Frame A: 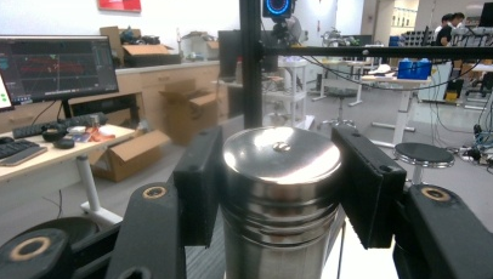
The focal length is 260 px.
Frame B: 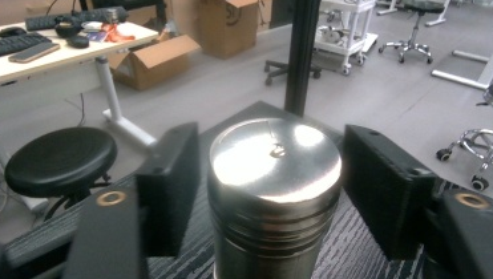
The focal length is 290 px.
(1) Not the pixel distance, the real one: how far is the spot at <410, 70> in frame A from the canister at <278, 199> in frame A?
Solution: Roughly 282 cm.
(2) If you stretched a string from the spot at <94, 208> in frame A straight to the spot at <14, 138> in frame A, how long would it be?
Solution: ~58 cm
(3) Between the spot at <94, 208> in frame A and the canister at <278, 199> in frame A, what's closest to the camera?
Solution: Closer: the canister at <278, 199> in frame A
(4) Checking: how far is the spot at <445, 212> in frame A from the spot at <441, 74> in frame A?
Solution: Straight line: 539 cm.
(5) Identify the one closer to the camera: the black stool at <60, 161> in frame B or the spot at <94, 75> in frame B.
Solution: The closer one is the black stool at <60, 161> in frame B.
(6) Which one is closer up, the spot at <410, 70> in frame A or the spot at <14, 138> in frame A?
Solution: The spot at <14, 138> in frame A is nearer the lens.
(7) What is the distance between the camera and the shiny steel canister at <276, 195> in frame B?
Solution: Around 6 cm.
